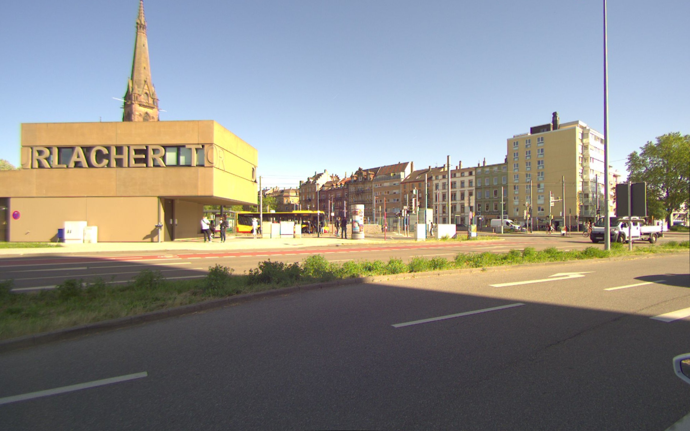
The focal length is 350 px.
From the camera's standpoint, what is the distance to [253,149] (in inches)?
1214

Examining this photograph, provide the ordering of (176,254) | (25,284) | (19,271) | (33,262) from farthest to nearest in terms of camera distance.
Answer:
(176,254)
(33,262)
(19,271)
(25,284)

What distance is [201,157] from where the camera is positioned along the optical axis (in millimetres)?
22772

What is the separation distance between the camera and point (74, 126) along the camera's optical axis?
74.9ft

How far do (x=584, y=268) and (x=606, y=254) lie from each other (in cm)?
450

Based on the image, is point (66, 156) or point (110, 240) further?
point (66, 156)

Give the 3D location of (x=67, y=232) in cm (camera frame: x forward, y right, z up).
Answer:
(2232, -1765, -84)

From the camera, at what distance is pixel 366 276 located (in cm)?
832

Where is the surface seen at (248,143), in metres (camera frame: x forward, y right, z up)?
(29.54, -8.25, 5.96)

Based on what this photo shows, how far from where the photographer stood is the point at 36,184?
23.0m

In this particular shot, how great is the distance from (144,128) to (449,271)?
21.6 meters

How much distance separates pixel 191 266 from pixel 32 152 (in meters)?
20.6

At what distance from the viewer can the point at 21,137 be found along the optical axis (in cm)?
2309

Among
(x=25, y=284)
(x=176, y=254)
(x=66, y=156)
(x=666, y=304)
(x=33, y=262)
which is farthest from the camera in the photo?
(x=66, y=156)

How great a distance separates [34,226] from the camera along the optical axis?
23.0m

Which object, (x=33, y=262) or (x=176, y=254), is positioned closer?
(x=33, y=262)

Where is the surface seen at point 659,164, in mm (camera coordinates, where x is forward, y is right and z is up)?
(74880, 65935, 10874)

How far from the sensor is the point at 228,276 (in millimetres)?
8233

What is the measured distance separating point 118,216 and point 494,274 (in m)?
22.9

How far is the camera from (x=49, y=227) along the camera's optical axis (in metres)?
22.9

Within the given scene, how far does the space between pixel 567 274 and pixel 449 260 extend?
3.72m

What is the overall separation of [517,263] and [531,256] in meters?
2.00
